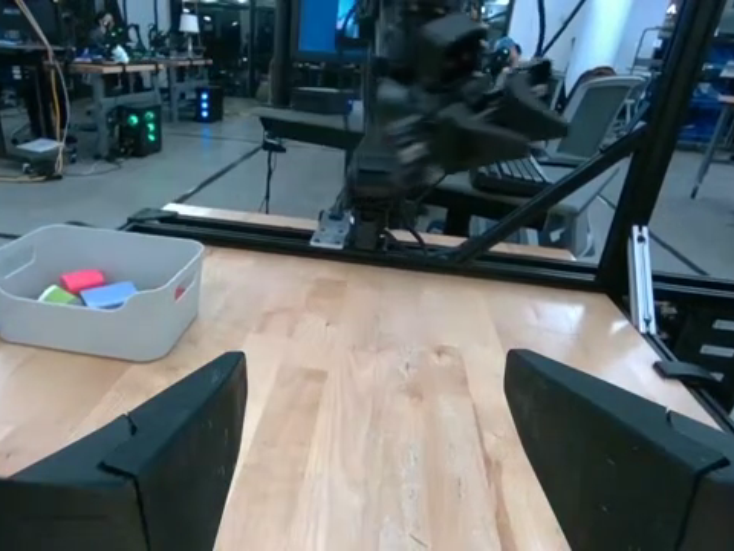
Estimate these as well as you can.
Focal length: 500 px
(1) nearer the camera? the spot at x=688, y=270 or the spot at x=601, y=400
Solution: the spot at x=601, y=400
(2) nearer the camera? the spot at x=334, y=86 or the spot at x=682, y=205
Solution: the spot at x=334, y=86
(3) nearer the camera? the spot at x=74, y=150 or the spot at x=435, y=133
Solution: the spot at x=435, y=133
